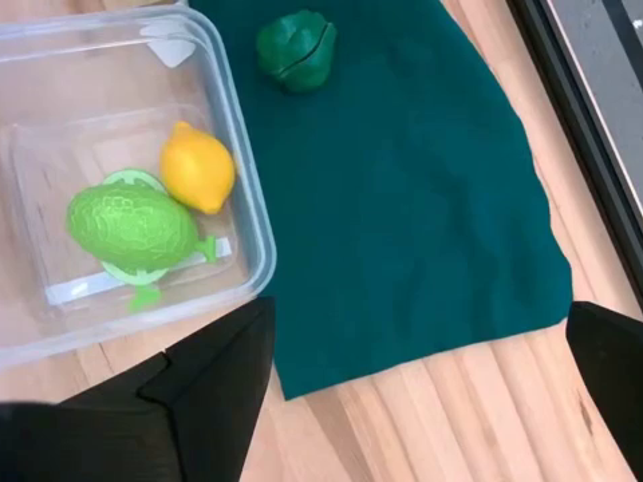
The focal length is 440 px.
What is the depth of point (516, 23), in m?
0.361
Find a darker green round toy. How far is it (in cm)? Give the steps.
Pixel: (296, 39)
Edges: (257, 44), (332, 56)
Span in pixels = √((332 - 257)² + (56 - 44)²) = 76 px
Physical span ≈ 4.9 cm
Distance = focal length × physical span / span in pixels = 440 × 4.9 / 76 = 28.4 cm
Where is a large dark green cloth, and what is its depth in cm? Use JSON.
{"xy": [422, 269], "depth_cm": 31.8}
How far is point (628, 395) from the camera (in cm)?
8.7
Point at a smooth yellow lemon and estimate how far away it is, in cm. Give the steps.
Pixel: (198, 166)
Edges: (162, 151), (231, 187)
Span in pixels = √((231 - 162)² + (187 - 151)²) = 78 px
Physical span ≈ 4.4 cm
Distance = focal length × physical span / span in pixels = 440 × 4.4 / 78 = 24.8 cm
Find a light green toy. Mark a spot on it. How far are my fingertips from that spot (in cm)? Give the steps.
Where the fingertips would meet: pixel (420, 318), depth ≈ 10.9 cm
Light green toy: pixel (130, 225), depth ≈ 24.1 cm
Forward = object depth - fingertip depth = 24.1 - 10.9 = 13.2 cm
Right of the fingertips ≈ -14.8 cm
Down from the fingertips ≈ -2.9 cm
Straight-line distance = √(forward² + right² + down²) = √(13.2² + (-14.8)² + (-2.9)²) = 20.0 cm
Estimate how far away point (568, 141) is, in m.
0.357
